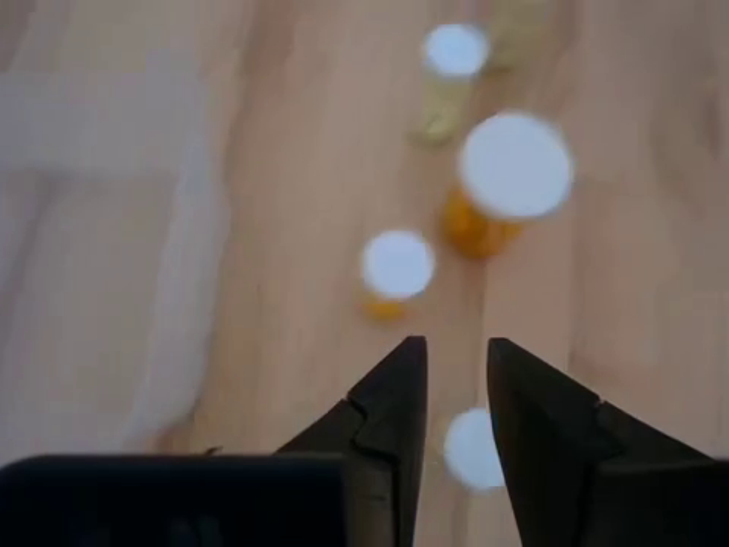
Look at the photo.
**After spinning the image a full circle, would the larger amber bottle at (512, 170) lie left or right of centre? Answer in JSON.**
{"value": "right"}

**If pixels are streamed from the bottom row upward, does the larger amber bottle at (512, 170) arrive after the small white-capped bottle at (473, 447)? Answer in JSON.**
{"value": "yes"}

